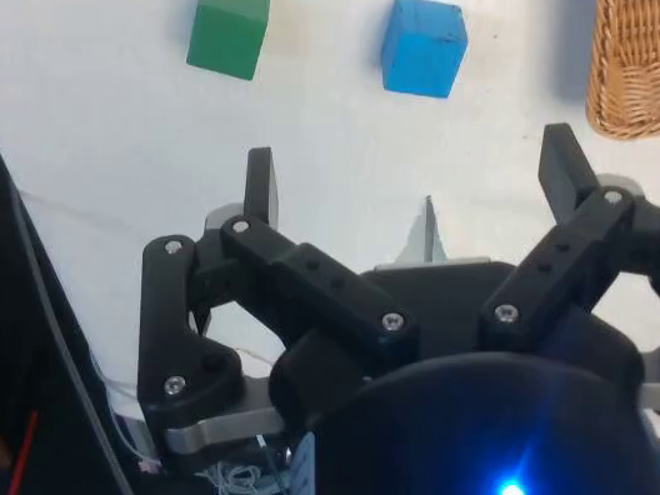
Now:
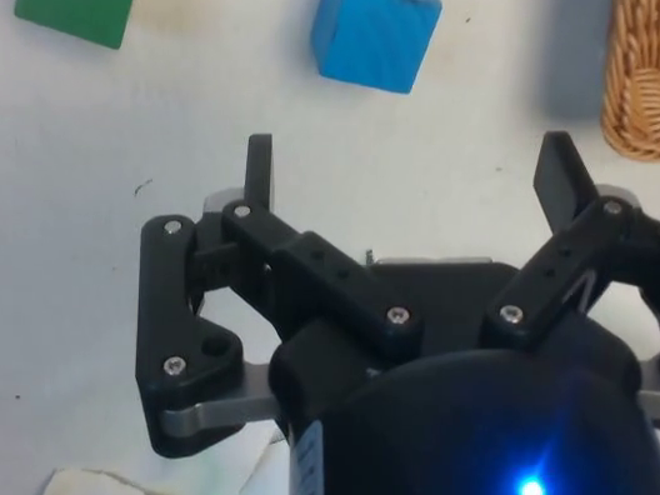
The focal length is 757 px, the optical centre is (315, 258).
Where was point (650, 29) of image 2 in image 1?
[632, 39]
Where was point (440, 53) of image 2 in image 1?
[476, 59]
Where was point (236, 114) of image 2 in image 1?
[329, 106]
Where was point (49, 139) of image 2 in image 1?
[203, 127]
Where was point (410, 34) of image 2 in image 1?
[446, 62]
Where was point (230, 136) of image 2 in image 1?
[325, 121]
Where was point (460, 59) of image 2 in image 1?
[491, 63]
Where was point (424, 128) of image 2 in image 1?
[466, 110]
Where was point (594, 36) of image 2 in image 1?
[592, 43]
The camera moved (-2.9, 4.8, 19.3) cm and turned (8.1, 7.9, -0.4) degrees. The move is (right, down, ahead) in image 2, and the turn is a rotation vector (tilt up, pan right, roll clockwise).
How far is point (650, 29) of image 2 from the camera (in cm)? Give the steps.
In image 1: (632, 39)
Lens distortion: small
Corrected for the turn = (632, 39) rotated by (-8.1, -7.9, 0.4) degrees = (509, 160)
Shift in x = 509 - 650 = -141 px
Pixels from centre = 509 - 315 = 194 px
Depth = (focal length * move right - pixels from centre * move ahead) / shift = (757 * (-2.9) - 194 * 19.3) / (-141) = (-2195.3 - 3744.2) / (-141) = -5939.5 / (-141) = 42.1 cm
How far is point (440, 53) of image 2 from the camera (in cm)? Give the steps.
In image 1: (476, 59)
Lens distortion: small
Corrected for the turn = (476, 59) rotated by (-8.1, -7.9, 0.4) degrees = (367, 174)
Shift in y = 174 - 53 = 121 px
Pixels from centre = 174 - 258 = -84 px
Depth = (focal length * move down - pixels from centre * move ahead) / shift = (757 * 4.8 - (-84) * 19.3) / 121 = (3633.6 - (-1621.2)) / 121 = 5254.8 / 121 = 43.4 cm
